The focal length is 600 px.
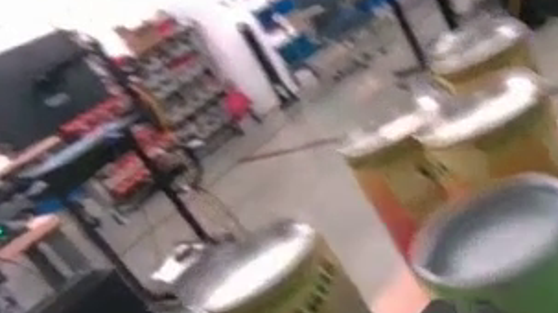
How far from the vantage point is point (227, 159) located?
217.25 inches

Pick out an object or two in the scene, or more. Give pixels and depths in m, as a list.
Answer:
- cans (522,253): 0.193 m

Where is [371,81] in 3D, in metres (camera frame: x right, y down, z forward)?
(0.803, -0.639, 5.178)

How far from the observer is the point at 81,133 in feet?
10.978

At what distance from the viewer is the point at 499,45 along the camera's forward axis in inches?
14.62

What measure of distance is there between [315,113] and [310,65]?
2.355ft

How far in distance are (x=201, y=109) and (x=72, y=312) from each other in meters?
3.463

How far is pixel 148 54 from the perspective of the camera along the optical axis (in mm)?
5540

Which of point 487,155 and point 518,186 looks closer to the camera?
point 518,186

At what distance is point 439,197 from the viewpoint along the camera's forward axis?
0.312 m

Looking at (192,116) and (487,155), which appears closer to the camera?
(487,155)

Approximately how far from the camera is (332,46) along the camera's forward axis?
5908 millimetres

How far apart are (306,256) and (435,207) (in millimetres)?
97

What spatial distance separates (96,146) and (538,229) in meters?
3.277

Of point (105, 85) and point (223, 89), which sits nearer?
point (105, 85)

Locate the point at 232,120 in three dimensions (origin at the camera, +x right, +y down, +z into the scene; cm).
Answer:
(-39.2, -32.0, 582.5)

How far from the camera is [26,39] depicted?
3172 millimetres

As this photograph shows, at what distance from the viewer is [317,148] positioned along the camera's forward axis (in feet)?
14.885
